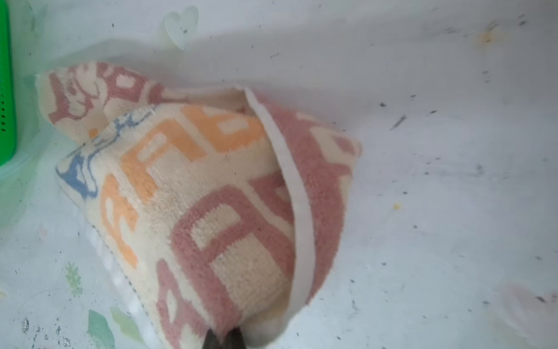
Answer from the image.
- 3D dist the spot at pixel 541,155 to the spot at pixel 445,238 (m): 0.062
- depth of the spot at pixel 541,155 (m): 0.186
- the spot at pixel 445,238 depth from viewpoint (m): 0.196
- depth of the spot at pixel 366,164 (m): 0.204
- the spot at pixel 418,39 depth value (m): 0.197
- depth at the spot at pixel 278,52 (m): 0.216
